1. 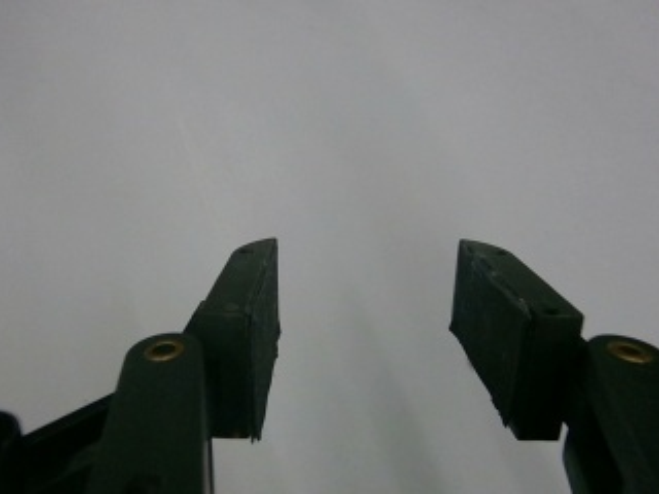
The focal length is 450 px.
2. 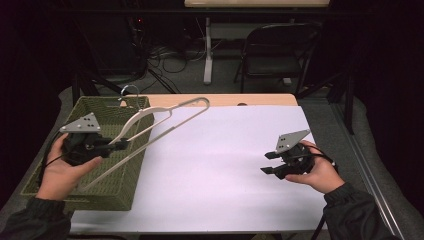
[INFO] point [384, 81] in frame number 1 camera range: 29.4cm.
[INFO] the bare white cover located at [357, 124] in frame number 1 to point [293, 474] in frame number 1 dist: 19.7cm.
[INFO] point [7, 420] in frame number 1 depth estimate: 5.8cm.
